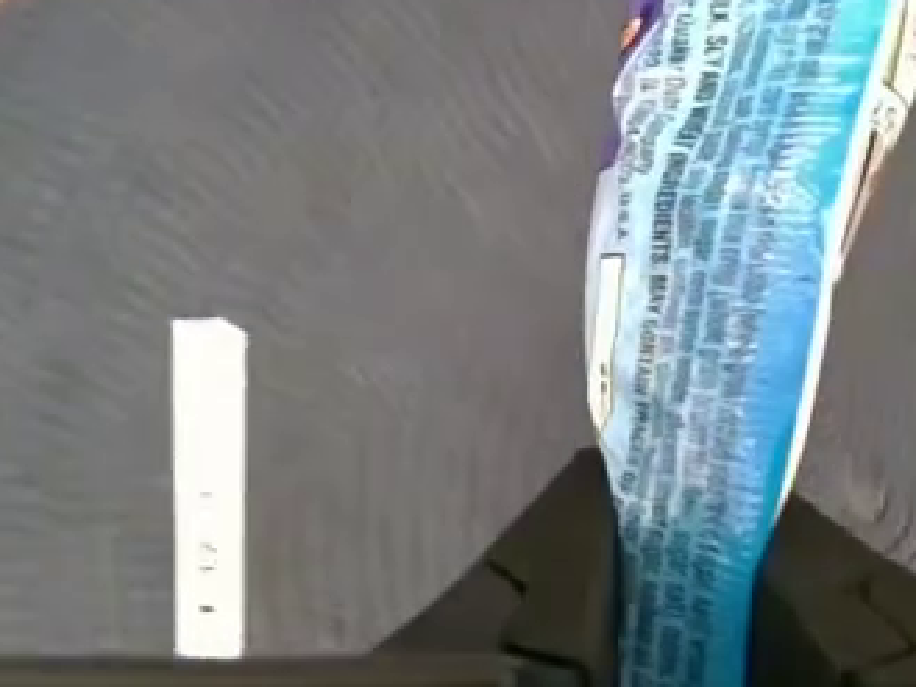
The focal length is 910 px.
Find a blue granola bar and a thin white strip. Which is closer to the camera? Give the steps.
Blue granola bar: pixel (755, 243), depth ≈ 8.9 cm
Thin white strip: pixel (207, 485), depth ≈ 16.6 cm
Depths: 8.9 < 16.6
Answer: blue granola bar
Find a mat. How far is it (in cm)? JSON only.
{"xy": [354, 159], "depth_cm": 17.5}
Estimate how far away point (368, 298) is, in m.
0.173
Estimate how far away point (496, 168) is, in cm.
18.0
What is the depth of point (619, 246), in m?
0.094
